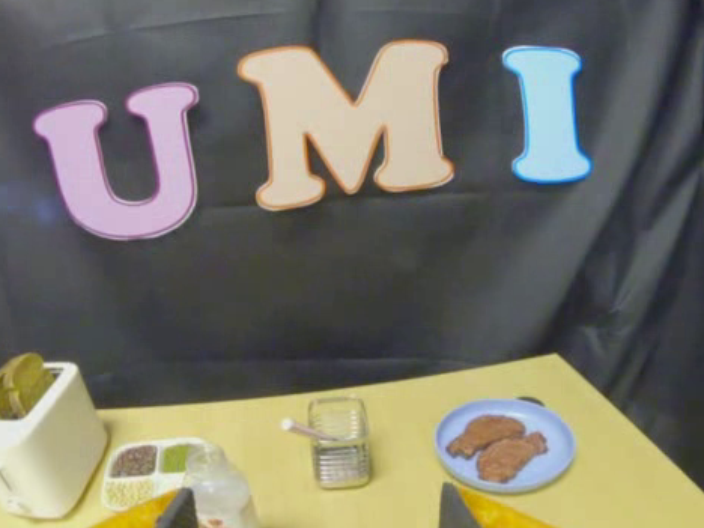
i need the depth for pixel (x=409, y=291)
Give it in centimetres. Roughly is fine. Spell it out. Ninety-two centimetres
please estimate depth for pixel (x=172, y=54)
Give it in centimetres. Roughly is fine. Spell it out. Seventy-three centimetres
Measure the straight-line distance from pixel (x=453, y=357) to pixel (x=409, y=291). Give it in centimetres. Roughly is fine. Spell it out. Nineteen centimetres
From the camera's point of view, is pixel (x=453, y=357) more than 200 centimetres away? Answer yes or no. No
What distance is pixel (x=202, y=75) from the camera at in centimetres? Roughly is fine. Spell it out. Seventy-five centimetres
How far would I have to move to get from pixel (x=172, y=54) to pixel (x=21, y=68) in a straight line in centimetres? Roughly is fine. Spell it out. Twenty-nine centimetres
Where along the depth axis is pixel (x=488, y=390), counting from the camera in centimetres? Roughly is fine. Spell it out. Seventy-seven centimetres
